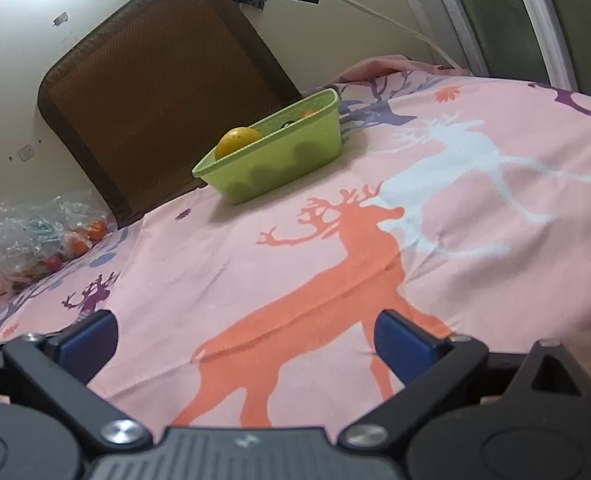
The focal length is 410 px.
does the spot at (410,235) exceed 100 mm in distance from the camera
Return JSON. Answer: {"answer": true}
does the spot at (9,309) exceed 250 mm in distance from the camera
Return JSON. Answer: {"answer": true}
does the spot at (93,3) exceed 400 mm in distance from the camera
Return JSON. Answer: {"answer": true}
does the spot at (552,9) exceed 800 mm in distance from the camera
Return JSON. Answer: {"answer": false}
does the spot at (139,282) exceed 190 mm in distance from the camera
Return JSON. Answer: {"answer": true}
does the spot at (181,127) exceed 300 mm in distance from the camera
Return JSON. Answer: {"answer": true}
